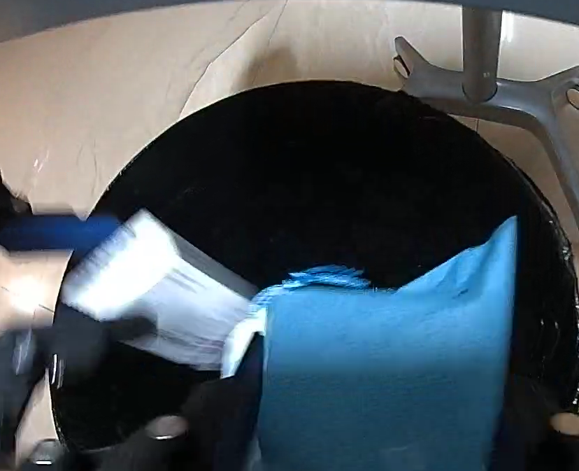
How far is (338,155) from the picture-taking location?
185mm

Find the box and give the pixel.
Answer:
(161, 287)

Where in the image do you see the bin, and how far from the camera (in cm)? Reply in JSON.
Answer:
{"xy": [322, 162], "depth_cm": 18.8}

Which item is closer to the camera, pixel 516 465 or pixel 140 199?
pixel 516 465

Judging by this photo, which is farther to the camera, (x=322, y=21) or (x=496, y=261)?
(x=322, y=21)

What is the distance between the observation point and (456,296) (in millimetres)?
82

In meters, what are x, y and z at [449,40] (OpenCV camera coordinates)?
(0.364, -0.470, 0.899)

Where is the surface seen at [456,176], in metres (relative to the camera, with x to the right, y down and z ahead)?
(0.067, -0.024, 0.163)

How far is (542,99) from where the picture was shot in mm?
628

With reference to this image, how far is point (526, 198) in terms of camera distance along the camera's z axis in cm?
14.1

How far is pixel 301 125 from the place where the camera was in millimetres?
187

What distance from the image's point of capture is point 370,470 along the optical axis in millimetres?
72

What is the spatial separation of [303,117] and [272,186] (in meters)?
0.034

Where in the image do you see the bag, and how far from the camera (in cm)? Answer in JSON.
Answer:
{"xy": [391, 399], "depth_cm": 7.7}

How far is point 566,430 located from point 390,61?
3.271ft

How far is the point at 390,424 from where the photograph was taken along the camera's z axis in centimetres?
7.5

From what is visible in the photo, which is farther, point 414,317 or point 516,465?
point 414,317

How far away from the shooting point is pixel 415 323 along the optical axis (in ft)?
0.266

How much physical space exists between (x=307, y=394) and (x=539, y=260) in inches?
4.10
